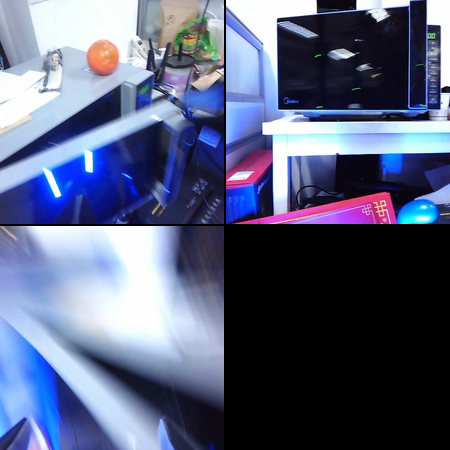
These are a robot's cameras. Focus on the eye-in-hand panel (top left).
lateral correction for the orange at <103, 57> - right
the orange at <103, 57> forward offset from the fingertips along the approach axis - 15.5 inches
